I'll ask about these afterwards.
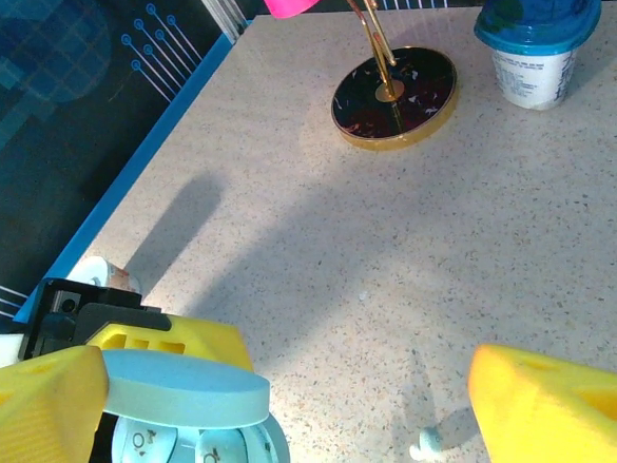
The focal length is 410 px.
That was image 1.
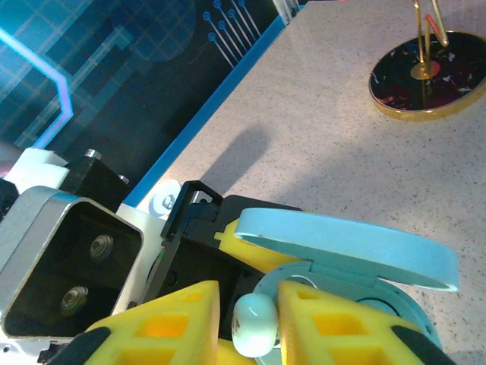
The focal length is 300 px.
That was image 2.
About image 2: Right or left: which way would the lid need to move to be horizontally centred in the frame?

left

